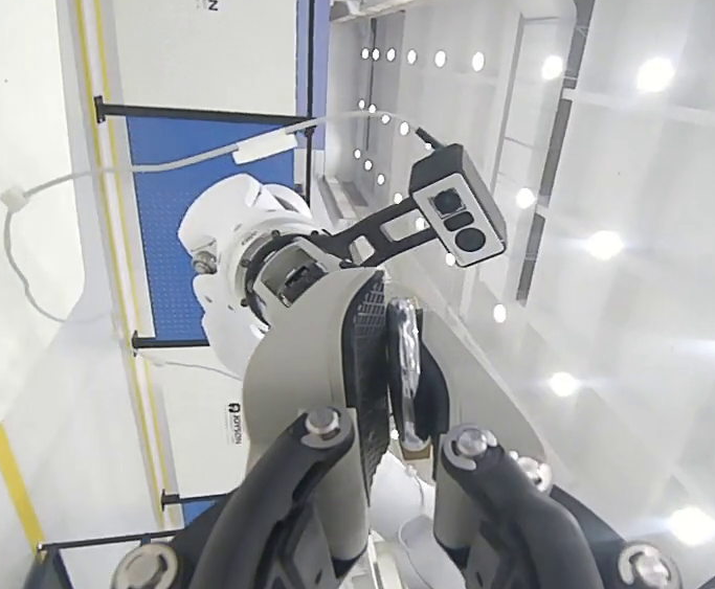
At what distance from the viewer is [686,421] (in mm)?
4081

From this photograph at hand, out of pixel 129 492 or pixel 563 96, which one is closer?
pixel 129 492

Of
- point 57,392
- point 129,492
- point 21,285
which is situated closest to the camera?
point 21,285

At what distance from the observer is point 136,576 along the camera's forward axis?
0.074 meters

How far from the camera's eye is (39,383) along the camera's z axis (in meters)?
2.229

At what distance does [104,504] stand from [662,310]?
4541 mm

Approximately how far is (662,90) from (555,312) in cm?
231.8

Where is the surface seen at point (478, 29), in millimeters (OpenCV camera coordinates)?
(1488, -3253, 6142)

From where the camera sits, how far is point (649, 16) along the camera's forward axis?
4.141 m

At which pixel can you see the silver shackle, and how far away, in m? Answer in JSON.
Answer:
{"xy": [407, 367], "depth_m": 0.111}

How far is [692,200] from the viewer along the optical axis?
12.955 feet

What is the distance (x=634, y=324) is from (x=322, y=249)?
4912 mm

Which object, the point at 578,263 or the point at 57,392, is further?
the point at 578,263

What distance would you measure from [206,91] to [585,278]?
3.849 meters

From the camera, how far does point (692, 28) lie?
151.26 inches

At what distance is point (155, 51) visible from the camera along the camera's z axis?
2603mm

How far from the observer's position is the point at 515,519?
75mm

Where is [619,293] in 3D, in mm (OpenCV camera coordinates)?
(2497, -17, 4563)
